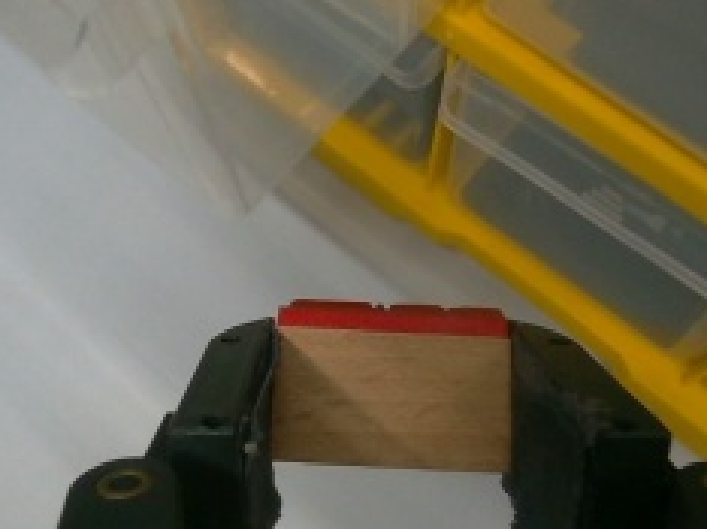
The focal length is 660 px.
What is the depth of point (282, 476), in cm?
26.5
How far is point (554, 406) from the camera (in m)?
0.07
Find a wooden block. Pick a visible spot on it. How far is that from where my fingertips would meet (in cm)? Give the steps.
Where the fingertips would meet: pixel (374, 379), depth ≈ 11.2 cm
Wooden block: pixel (391, 379), depth ≈ 8.6 cm
Ahead = object depth − fingertip depth = 8.6 − 11.2 = -2.6 cm
Right of the fingertips ≈ 0.0 cm
Down from the fingertips ≈ -0.2 cm
Distance = √(ahead² + right² + down²) = √((-2.6)² + 0.0² + (-0.2)²) = 2.6 cm
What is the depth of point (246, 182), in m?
0.15
